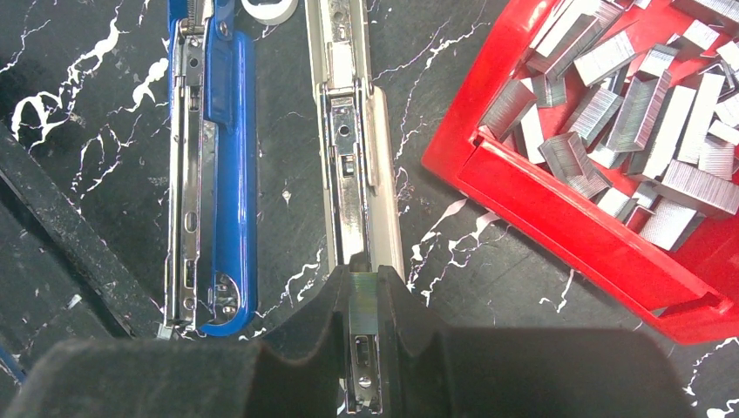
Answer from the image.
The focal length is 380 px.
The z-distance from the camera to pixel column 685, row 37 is 15 centimetres.
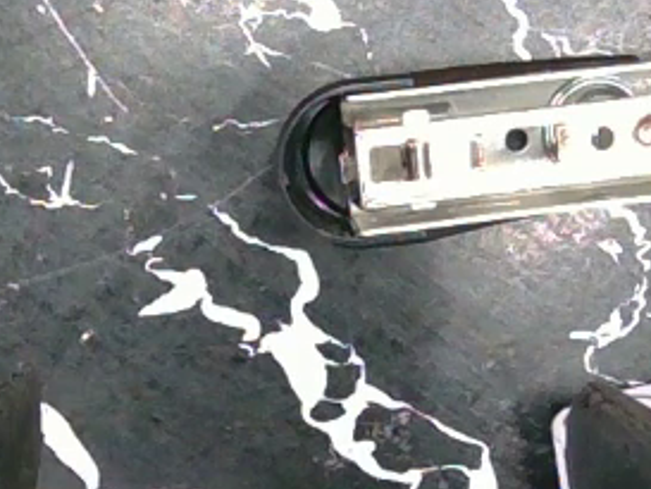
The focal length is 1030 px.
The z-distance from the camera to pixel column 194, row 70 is 19 centimetres.
